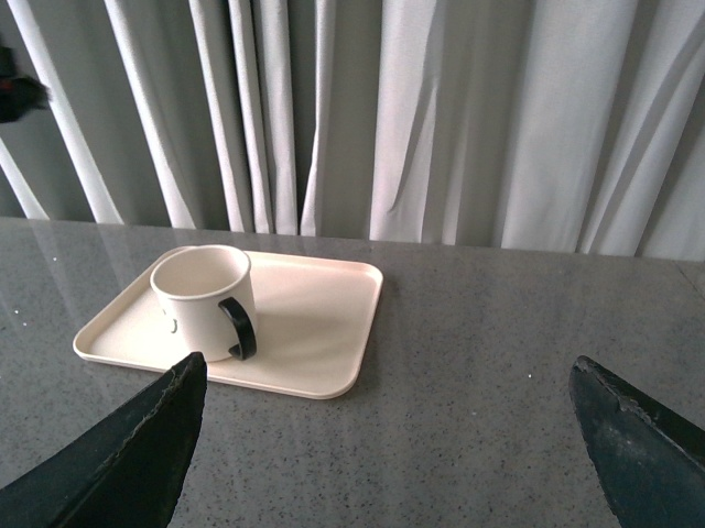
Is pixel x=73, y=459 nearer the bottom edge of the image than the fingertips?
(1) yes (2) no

(1)

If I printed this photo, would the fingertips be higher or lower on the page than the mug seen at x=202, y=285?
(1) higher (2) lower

(2)

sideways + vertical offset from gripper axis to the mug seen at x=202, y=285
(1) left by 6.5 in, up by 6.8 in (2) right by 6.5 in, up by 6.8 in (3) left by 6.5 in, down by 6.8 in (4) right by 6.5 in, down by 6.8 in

(3)

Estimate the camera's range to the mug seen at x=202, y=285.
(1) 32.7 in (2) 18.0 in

(2)

